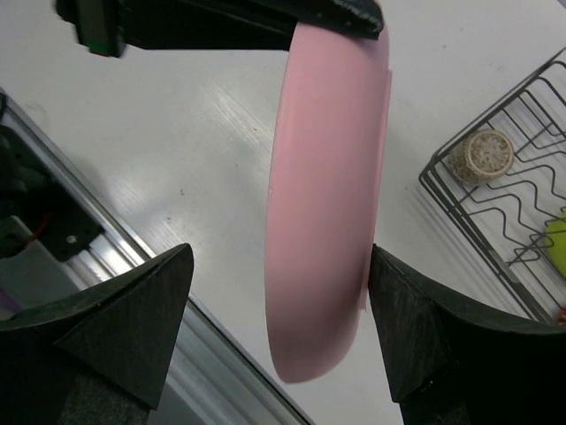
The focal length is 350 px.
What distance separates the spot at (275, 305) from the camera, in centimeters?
11.0 cm.

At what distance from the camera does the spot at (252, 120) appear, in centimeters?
49.6 cm.

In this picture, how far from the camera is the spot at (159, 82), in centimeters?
49.4 cm.

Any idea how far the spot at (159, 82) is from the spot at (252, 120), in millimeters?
144 mm.

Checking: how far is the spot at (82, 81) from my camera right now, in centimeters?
48.9 cm.

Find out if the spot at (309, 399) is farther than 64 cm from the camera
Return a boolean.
False

